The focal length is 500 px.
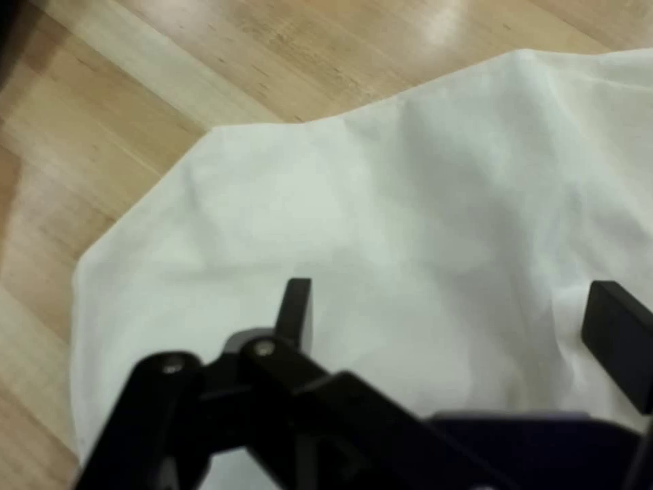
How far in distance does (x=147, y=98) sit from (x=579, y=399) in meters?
0.223

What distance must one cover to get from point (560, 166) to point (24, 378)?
22.1cm

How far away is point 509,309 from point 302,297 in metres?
0.079

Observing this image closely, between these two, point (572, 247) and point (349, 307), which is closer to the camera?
point (572, 247)

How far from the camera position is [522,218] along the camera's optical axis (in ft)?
0.559

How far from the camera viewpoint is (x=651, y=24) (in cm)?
24.2

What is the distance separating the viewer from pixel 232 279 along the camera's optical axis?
20.7cm

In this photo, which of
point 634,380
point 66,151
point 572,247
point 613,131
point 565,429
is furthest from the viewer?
point 66,151

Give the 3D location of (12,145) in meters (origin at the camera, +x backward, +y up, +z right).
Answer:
(-0.237, 0.045, -0.142)

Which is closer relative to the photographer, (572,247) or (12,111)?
(572,247)

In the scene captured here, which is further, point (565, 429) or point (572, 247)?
point (572, 247)

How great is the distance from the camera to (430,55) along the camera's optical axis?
24.2 centimetres

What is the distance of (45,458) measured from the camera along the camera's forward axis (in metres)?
0.200

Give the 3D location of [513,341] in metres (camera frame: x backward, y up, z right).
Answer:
(-0.172, -0.034, 0.066)

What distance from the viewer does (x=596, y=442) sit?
85 millimetres

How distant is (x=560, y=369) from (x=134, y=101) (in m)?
0.216

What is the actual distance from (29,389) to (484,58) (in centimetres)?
24.8

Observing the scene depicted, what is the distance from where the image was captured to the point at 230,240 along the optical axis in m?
0.212

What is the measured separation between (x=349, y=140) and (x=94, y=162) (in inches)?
4.56

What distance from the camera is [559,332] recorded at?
0.165m

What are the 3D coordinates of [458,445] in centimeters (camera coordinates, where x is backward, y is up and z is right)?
(-7.5, -3.1, 2.0)

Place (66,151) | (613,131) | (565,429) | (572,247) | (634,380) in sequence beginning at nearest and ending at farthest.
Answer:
(565,429), (634,380), (572,247), (613,131), (66,151)

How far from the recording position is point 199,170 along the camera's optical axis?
21.5cm
